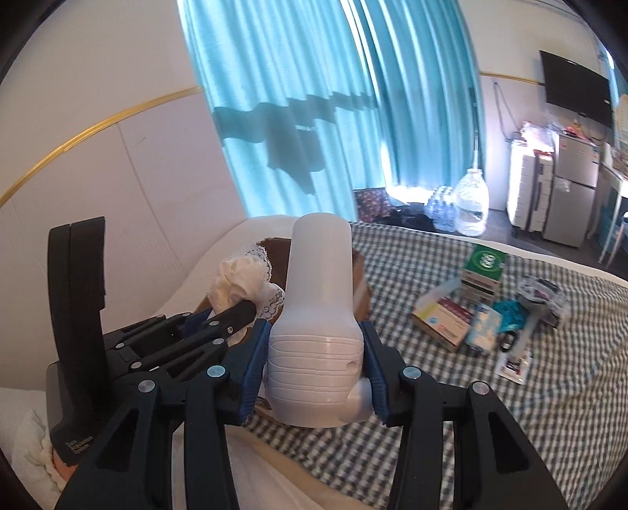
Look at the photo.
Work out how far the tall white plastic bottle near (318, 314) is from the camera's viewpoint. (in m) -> 0.092
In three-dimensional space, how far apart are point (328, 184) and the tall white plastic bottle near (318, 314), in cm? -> 138.4
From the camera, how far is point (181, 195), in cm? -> 68.1
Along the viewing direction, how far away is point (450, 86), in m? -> 1.312
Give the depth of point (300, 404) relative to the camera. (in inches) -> 3.1
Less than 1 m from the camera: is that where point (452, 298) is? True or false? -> true
